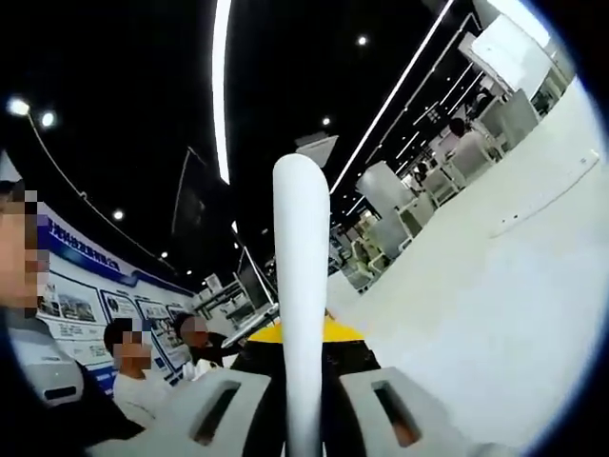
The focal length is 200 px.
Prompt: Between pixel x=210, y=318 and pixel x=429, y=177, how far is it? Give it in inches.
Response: 217.9 inches

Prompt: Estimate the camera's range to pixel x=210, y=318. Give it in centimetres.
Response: 418.8 centimetres

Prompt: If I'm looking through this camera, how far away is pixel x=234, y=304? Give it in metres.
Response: 4.371 metres

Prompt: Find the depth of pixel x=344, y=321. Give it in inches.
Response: 20.0 inches

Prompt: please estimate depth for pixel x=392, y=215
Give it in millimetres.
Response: 2166 millimetres

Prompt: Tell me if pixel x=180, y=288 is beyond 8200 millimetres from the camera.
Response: no

